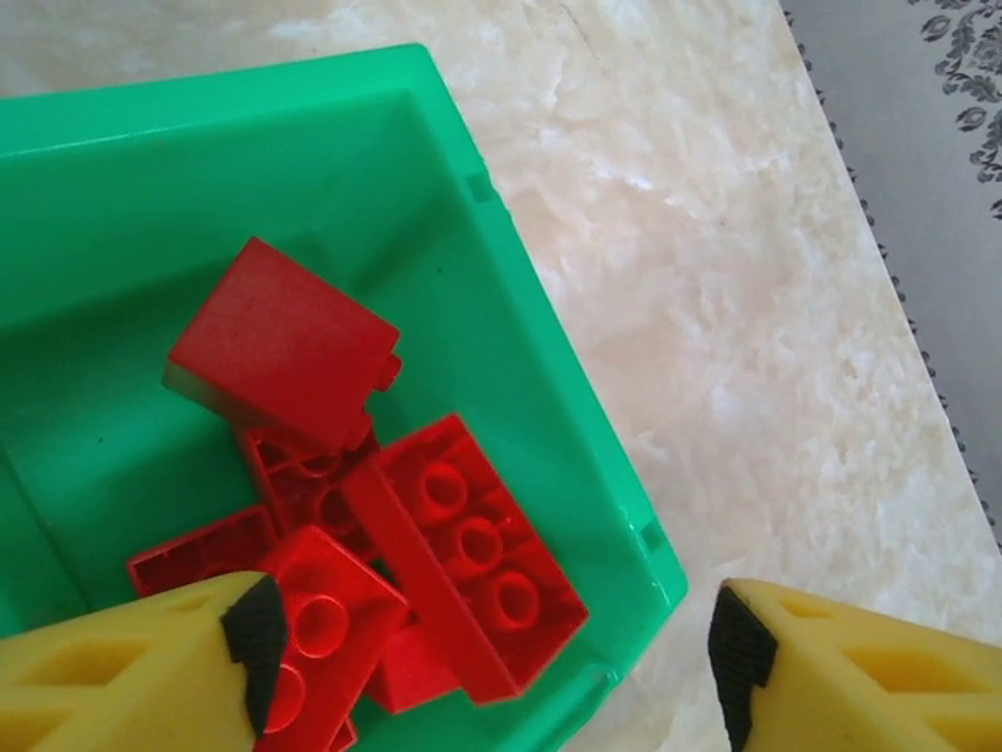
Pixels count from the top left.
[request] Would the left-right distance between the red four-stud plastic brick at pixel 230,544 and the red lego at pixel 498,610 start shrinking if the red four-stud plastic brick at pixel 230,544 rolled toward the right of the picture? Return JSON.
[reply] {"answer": "yes"}
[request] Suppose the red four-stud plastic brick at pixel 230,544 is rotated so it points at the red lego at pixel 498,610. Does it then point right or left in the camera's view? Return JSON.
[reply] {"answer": "right"}
